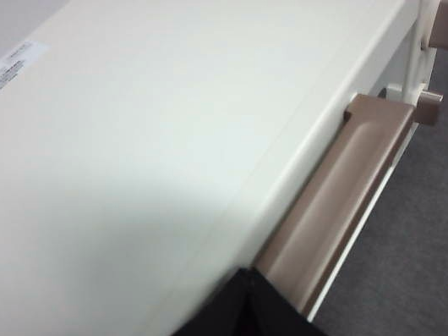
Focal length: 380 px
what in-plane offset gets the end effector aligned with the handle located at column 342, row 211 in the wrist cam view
3.3 centimeters right and 2.0 centimeters up
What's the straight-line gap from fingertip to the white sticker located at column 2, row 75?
about 19.9 centimeters
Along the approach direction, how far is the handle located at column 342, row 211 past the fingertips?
about 2.3 centimeters
